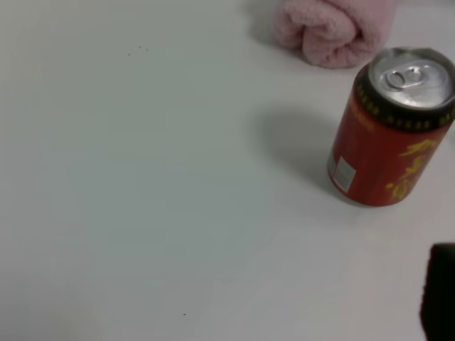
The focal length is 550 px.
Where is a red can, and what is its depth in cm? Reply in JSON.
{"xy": [388, 141], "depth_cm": 35.4}
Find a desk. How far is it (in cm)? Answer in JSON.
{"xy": [104, 160], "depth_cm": 45.1}
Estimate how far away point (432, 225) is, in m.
0.41
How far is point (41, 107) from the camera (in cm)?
48.8
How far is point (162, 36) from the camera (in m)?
0.54
